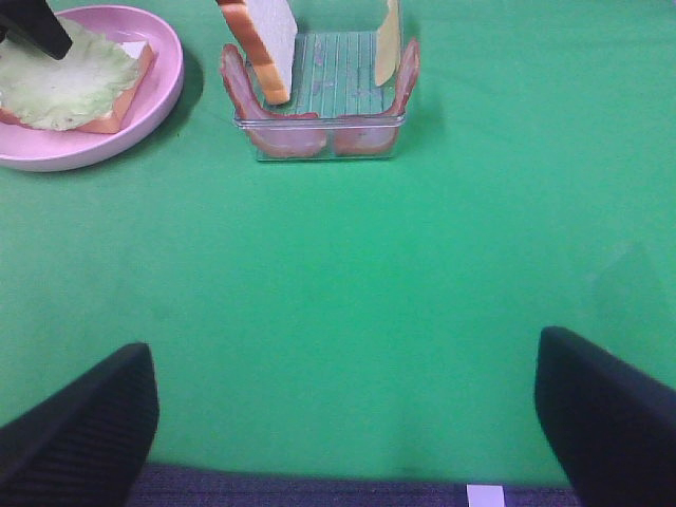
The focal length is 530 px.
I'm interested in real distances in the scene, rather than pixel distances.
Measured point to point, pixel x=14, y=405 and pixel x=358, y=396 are 220 millimetres apart.
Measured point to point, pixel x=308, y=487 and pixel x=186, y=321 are 137 millimetres apart.
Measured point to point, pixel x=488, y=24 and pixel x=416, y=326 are 331 millimetres apart.
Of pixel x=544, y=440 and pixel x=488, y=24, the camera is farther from pixel x=488, y=24.
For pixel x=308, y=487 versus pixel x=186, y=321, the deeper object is pixel x=186, y=321.
